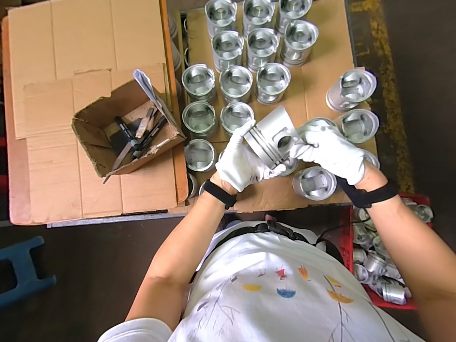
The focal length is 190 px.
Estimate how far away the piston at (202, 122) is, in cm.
58.2
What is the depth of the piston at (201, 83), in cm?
59.1
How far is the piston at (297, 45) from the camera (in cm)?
59.9
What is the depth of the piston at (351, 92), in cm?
56.8
